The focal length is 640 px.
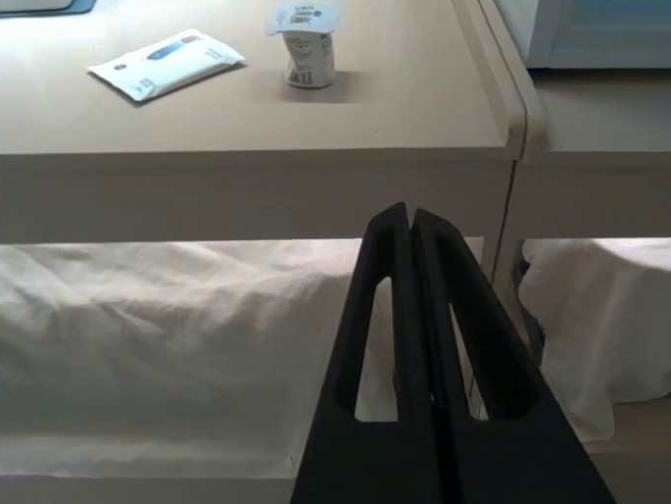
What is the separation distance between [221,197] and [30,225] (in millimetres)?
175

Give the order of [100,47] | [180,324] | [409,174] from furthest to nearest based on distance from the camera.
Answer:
[180,324] > [100,47] > [409,174]

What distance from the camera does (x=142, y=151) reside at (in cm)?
52.0

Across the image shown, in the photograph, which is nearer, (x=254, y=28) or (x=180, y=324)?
(x=254, y=28)

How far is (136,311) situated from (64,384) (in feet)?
0.513

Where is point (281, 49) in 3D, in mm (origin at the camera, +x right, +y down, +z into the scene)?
(-55, -208, 659)

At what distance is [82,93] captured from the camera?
0.597m

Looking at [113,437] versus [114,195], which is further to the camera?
[113,437]

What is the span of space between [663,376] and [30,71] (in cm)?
85.0

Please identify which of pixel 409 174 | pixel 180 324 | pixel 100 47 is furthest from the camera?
pixel 180 324

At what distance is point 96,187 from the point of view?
54.1 cm

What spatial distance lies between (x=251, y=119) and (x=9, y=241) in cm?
24.9

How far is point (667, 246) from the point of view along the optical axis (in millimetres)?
789

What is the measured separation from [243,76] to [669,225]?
1.374ft

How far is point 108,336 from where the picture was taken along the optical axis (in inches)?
33.14

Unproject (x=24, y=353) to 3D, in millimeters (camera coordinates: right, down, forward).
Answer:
(-414, 135, 860)

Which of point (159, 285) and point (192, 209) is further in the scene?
point (159, 285)

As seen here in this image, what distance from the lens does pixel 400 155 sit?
0.521 m

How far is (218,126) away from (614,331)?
574 mm

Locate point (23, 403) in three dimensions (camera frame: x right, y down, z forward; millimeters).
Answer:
(-429, 208, 884)

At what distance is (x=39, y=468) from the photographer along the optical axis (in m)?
0.866

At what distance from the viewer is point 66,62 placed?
64.9cm

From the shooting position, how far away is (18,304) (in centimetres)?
84.8
